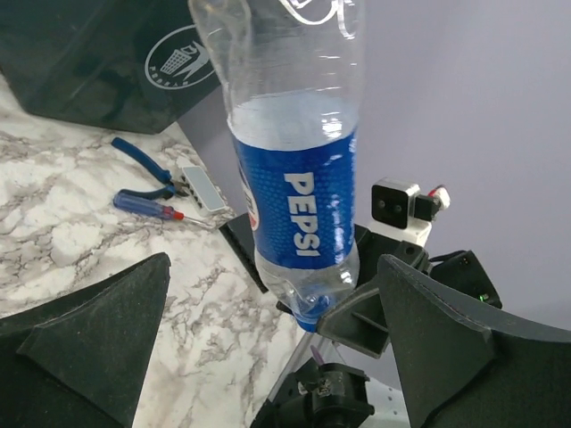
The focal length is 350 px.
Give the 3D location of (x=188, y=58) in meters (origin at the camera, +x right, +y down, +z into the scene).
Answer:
(-0.145, -0.233, 0.506)

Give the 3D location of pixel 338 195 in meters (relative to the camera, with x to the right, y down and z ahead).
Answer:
(0.022, -0.010, 0.157)

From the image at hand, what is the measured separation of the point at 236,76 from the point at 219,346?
47.4 centimetres

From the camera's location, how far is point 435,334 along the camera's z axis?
0.09 metres

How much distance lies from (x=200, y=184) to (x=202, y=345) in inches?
12.56

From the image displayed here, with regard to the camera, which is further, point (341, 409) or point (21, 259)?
point (341, 409)

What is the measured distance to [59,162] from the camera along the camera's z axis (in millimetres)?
464

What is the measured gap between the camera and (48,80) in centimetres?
43.3

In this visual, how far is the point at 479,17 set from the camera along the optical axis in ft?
1.93

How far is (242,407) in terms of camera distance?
491 millimetres

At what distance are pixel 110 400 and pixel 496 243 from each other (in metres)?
0.71

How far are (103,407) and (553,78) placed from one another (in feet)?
2.40

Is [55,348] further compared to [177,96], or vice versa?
[177,96]

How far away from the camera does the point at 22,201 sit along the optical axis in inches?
15.47

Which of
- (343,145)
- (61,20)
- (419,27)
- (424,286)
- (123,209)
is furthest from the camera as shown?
(419,27)

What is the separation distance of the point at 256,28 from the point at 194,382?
45.0 cm

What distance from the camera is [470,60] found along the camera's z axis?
0.60 m

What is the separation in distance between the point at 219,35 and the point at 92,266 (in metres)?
0.39

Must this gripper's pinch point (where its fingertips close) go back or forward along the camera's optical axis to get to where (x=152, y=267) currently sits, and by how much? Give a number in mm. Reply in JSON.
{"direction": "back", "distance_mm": 19}

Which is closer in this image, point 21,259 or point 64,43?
point 21,259

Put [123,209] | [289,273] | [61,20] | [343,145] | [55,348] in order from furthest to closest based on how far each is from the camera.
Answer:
[123,209] → [61,20] → [289,273] → [343,145] → [55,348]

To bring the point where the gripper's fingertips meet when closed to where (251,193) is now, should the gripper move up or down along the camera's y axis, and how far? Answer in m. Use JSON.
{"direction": "up", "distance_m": 0.030}

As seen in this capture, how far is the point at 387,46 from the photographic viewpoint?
0.65 meters

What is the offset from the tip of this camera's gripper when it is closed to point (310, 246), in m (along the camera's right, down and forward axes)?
(0.018, -0.005, 0.026)

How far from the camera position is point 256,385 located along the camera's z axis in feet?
1.77

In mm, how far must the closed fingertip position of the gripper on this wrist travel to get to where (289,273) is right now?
49

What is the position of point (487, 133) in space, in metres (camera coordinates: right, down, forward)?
(0.356, -0.152, 0.619)
